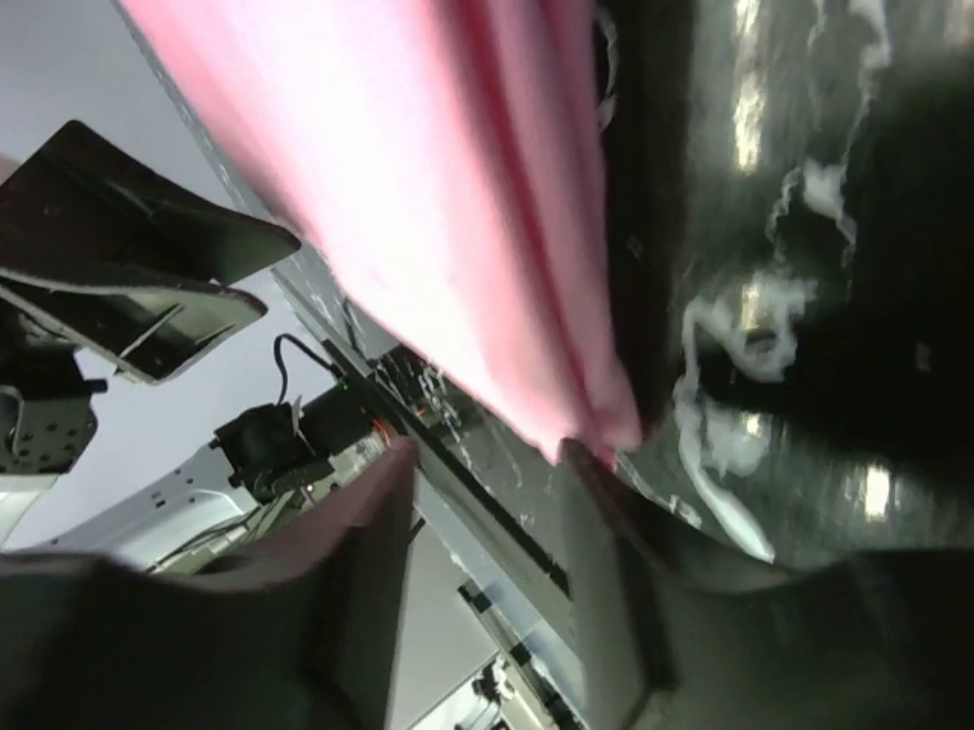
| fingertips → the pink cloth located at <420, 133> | 0.078 m |
